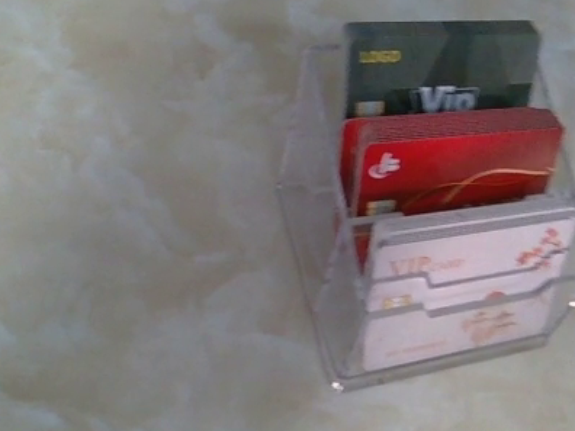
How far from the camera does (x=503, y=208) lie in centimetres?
21.5

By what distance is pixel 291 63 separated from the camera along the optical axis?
294mm

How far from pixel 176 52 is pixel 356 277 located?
150 mm

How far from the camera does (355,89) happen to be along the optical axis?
21.5 centimetres

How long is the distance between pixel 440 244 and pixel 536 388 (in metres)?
0.09

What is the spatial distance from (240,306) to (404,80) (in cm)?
10.9

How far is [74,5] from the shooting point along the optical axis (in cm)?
27.9

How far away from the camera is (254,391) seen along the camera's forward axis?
215 mm

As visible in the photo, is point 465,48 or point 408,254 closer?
point 408,254

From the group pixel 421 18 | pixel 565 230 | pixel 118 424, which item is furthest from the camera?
pixel 421 18

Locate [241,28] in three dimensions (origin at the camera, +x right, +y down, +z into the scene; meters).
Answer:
(-0.023, -0.095, 0.297)

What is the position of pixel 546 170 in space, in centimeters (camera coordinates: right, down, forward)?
(10.5, -1.8, 23.3)

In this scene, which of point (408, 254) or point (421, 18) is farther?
point (421, 18)

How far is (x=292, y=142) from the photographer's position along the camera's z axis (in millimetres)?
269

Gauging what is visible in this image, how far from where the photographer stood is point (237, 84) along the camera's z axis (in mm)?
280

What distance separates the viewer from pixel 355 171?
20.6 centimetres

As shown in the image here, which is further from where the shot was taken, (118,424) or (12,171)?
(12,171)

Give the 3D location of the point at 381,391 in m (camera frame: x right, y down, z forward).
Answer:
(0.038, 0.071, 0.227)

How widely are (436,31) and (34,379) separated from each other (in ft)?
0.65

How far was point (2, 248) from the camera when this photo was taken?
0.714 ft

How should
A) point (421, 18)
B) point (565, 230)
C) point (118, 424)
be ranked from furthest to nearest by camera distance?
point (421, 18)
point (565, 230)
point (118, 424)

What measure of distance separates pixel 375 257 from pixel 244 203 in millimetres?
75

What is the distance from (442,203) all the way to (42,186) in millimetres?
160
